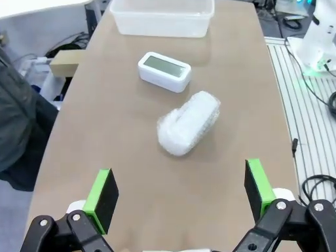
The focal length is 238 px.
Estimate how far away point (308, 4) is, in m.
2.523
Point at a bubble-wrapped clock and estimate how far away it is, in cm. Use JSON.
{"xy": [189, 122], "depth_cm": 47.8}
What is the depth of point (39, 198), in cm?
44.4
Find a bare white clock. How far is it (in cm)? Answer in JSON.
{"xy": [164, 71], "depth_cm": 60.8}
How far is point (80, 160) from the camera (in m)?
0.506
